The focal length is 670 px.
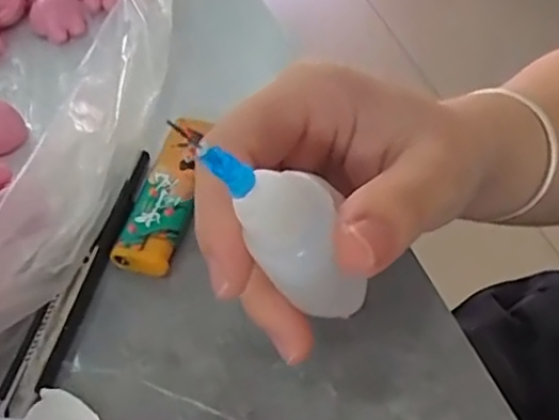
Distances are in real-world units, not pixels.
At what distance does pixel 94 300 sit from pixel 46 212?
0.126 feet

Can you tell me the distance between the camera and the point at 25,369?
0.221 metres

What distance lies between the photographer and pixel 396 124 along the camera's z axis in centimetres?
20.9

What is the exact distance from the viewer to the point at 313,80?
20.1 centimetres

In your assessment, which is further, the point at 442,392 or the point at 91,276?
the point at 91,276

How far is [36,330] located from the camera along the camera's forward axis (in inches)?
9.08

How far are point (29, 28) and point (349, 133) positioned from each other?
22.7 cm

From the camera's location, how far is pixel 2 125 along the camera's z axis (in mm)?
297

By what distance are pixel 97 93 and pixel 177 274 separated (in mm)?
90

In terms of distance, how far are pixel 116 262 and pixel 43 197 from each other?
0.126 ft

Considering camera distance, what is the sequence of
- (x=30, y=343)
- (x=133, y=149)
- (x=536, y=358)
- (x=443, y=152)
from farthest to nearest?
(x=536, y=358)
(x=133, y=149)
(x=30, y=343)
(x=443, y=152)

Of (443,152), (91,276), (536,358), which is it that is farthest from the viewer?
(536,358)

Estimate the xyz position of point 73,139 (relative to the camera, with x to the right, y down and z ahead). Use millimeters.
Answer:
(-79, -27, 251)

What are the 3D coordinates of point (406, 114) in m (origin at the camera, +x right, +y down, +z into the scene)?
(0.038, -0.028, 0.212)

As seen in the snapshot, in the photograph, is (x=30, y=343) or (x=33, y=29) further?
(x=33, y=29)

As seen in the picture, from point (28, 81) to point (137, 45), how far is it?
2.61 inches

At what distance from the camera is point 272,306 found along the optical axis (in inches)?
7.43

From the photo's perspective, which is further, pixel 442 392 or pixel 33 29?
pixel 33 29

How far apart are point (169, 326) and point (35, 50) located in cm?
18.7

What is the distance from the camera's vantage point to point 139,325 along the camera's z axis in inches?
9.59

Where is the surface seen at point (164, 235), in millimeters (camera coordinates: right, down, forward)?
(-45, 10, 258)

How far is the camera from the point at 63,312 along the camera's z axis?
0.238 meters

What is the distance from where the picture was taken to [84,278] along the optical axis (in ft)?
0.814
